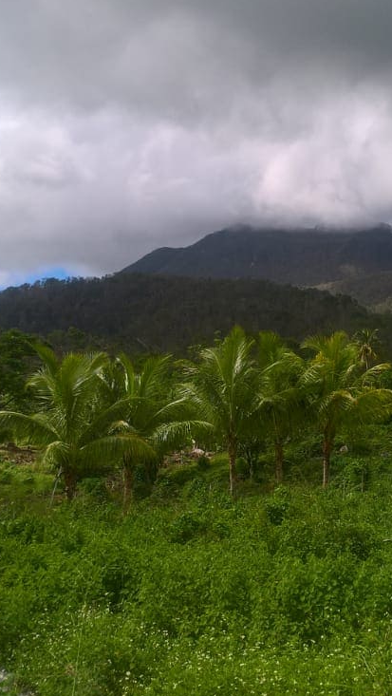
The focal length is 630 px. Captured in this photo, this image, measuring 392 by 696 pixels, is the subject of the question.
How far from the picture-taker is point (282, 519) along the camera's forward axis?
985 centimetres

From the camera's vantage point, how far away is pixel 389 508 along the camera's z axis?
11222 mm

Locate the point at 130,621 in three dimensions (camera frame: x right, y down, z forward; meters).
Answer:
(-0.61, 2.63, 6.10)

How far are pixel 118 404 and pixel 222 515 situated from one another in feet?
15.1

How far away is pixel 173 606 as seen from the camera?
6564 millimetres

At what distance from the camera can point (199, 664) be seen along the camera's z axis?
16.4 feet

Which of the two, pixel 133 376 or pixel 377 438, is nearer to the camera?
pixel 133 376

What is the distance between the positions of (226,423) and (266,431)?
142 cm

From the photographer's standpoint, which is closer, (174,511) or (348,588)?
(348,588)

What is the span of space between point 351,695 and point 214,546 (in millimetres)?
4503

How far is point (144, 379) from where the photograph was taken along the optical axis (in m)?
15.4

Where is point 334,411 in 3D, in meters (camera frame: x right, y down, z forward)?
(3.54, 1.65, 15.68)

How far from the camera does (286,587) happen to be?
20.9ft

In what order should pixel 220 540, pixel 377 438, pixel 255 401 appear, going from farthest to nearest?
1. pixel 377 438
2. pixel 255 401
3. pixel 220 540

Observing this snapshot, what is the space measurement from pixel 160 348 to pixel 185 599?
53948 millimetres

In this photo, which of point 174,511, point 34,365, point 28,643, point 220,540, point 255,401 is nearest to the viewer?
point 28,643

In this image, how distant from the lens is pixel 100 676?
511cm

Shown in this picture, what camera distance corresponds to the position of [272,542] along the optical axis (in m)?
8.57

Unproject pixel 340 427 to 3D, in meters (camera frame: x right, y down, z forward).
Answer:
(3.84, 2.15, 16.35)

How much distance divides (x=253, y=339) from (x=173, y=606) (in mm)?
10516

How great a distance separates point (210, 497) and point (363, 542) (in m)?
5.64

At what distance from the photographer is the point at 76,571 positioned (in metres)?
7.68
